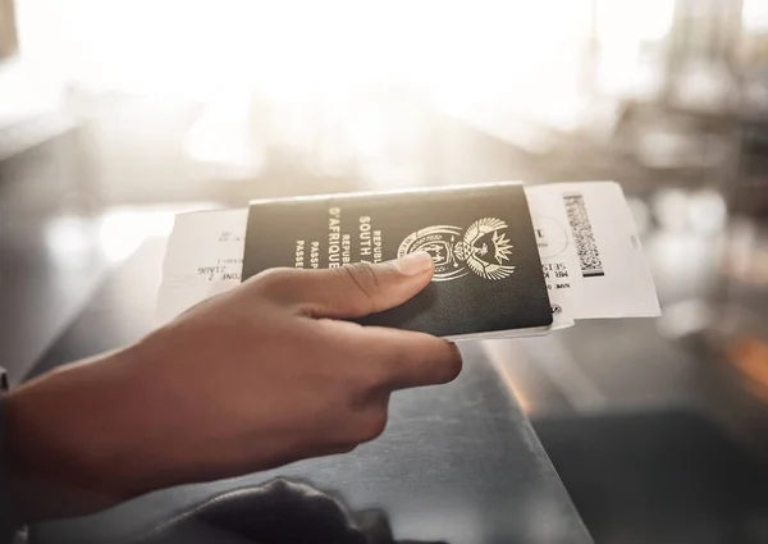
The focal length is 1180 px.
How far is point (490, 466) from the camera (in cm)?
48.1
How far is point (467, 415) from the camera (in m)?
0.529
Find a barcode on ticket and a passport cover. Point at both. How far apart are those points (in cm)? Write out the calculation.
Barcode on ticket: pixel (584, 237), depth ≈ 49.5 cm
Passport cover: pixel (411, 224), depth ≈ 49.2 cm
Difference across the image ≈ 7.3 cm
Depth difference = 49.5 − 49.2 = 0.3 cm
Total distance = √(difference across the image² + depth difference²) = √(7.3² + 0.3²) = 7.3 cm
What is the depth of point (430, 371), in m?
0.448
